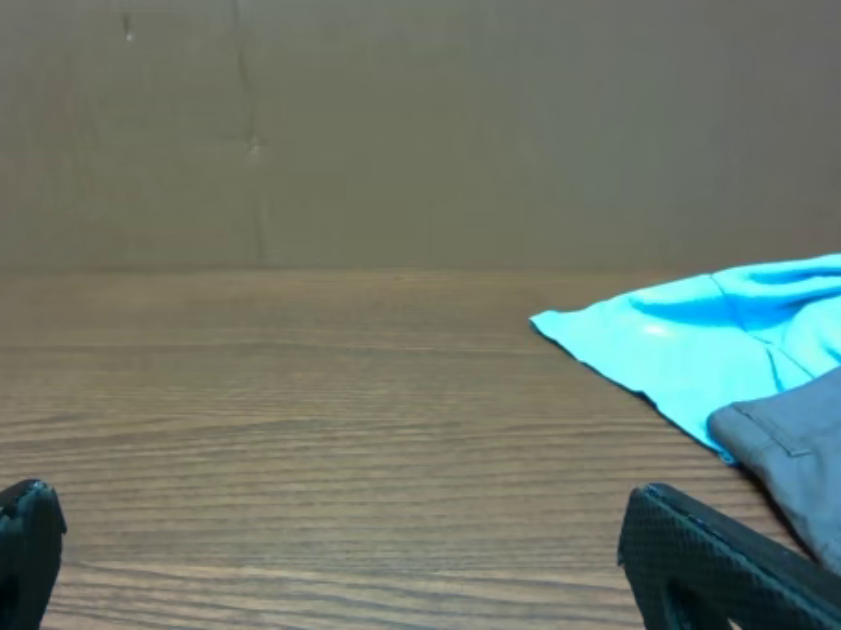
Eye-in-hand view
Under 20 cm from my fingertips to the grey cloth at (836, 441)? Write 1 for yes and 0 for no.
0

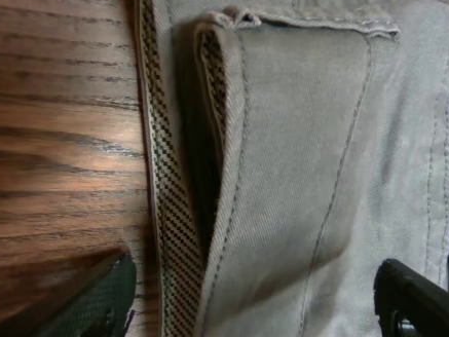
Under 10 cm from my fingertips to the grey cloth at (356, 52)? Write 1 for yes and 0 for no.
1

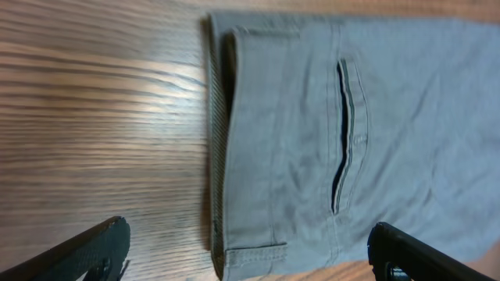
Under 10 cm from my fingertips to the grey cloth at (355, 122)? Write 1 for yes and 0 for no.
0

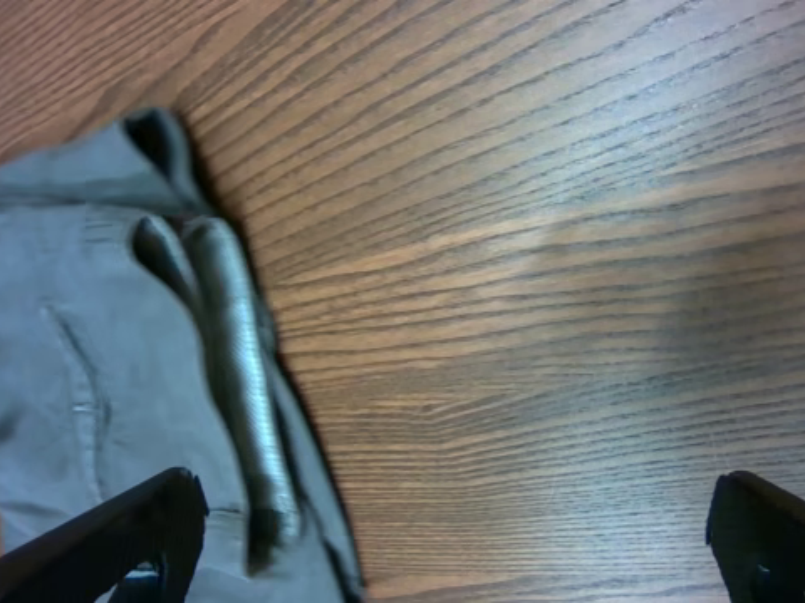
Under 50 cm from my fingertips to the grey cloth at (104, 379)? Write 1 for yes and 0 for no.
1

